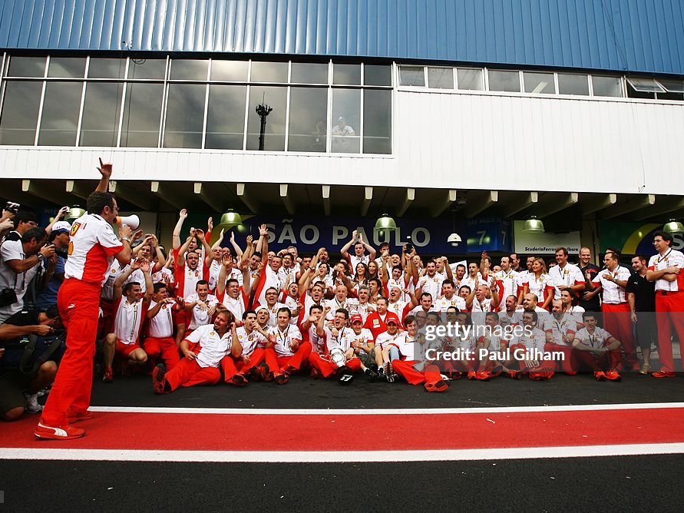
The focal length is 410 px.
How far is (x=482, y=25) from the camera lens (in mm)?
11285

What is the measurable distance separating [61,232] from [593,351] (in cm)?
721

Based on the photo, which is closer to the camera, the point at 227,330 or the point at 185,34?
the point at 227,330

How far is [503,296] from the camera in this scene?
724 centimetres

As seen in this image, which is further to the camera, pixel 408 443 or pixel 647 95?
pixel 647 95

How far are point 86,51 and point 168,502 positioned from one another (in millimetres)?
12201

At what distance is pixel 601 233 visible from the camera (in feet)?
40.6

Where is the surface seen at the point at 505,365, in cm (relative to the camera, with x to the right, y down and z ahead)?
(235, 157, 597)

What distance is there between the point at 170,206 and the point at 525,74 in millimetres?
10488

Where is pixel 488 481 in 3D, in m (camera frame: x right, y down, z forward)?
(0.85, 1.31, 2.41)

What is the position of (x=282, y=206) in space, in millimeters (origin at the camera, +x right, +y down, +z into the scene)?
(-1698, -1436, 11816)

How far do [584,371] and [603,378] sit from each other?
22.9 inches

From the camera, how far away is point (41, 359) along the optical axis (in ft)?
11.8

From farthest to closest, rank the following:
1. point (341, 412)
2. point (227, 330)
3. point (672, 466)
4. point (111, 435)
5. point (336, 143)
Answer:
point (336, 143)
point (227, 330)
point (341, 412)
point (111, 435)
point (672, 466)

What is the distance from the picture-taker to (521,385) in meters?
5.19

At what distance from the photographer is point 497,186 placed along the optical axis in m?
10.4

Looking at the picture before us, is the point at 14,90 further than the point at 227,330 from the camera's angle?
Yes

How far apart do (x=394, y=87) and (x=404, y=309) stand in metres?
6.66

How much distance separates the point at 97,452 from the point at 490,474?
257 cm

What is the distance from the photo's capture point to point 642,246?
1241cm

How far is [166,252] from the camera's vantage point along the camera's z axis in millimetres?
11362

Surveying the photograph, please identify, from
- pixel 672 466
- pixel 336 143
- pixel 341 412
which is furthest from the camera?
pixel 336 143

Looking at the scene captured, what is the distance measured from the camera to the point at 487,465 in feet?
8.70
